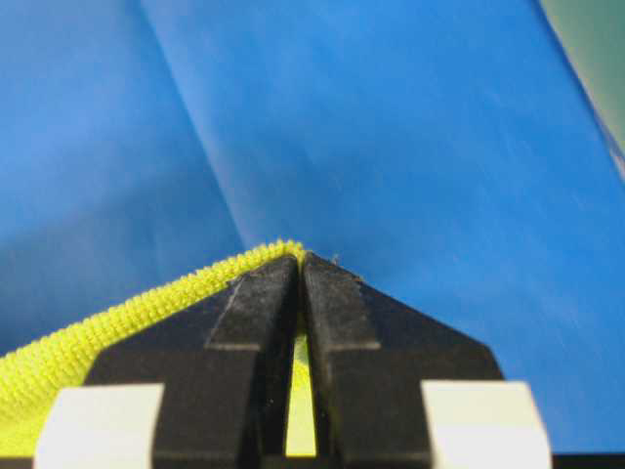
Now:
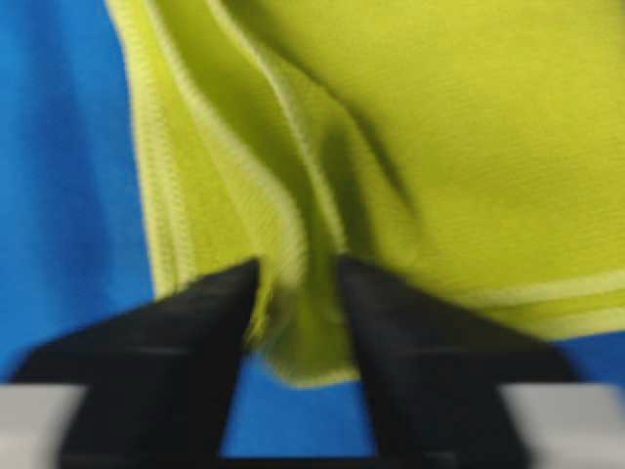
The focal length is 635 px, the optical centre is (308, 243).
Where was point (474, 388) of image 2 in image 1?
on the gripper
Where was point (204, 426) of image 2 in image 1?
on the gripper
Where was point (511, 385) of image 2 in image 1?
on the gripper
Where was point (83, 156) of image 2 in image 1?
out of view
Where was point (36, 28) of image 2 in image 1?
out of view
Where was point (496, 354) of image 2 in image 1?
on the gripper
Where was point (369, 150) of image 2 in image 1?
out of view
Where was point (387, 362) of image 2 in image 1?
on the gripper
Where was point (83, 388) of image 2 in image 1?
on the gripper
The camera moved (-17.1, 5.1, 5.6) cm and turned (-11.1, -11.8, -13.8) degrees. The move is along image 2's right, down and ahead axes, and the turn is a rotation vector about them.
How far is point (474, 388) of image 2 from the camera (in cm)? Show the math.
In image 1: it moves with the camera, so can't triangulate
Depth by eye ≈ 7.8 cm
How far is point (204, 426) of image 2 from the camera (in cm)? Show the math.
In image 1: it moves with the camera, so can't triangulate
Depth by eye ≈ 11.3 cm
